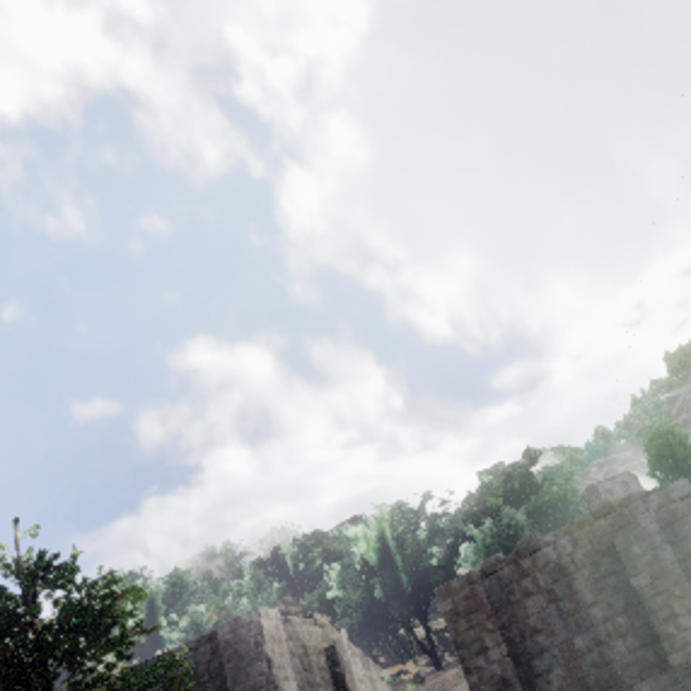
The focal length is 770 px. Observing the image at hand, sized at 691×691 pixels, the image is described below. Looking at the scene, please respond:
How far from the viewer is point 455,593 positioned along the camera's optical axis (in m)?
21.5

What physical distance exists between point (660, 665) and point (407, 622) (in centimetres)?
4406

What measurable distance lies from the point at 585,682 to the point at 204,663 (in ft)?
34.5

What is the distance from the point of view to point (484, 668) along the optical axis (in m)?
20.6

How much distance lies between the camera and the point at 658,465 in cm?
4391

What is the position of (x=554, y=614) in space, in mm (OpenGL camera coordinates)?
(5734, -7212, -20481)

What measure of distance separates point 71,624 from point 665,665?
13886 mm

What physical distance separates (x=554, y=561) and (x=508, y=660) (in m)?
2.74

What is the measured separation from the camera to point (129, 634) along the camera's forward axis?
1488 centimetres

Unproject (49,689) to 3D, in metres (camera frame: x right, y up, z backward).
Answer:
(-4.36, -5.36, -13.87)

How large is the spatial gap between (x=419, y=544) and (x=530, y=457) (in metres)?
11.6

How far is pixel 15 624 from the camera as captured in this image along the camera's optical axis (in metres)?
13.7

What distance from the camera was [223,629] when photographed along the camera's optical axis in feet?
76.3

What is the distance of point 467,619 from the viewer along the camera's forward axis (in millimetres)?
21133

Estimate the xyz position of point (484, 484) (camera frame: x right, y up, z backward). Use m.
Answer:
(12.19, -11.71, -64.79)

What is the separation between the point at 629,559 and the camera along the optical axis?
1967cm

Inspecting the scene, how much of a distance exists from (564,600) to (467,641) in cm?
278

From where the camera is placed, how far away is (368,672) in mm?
30053
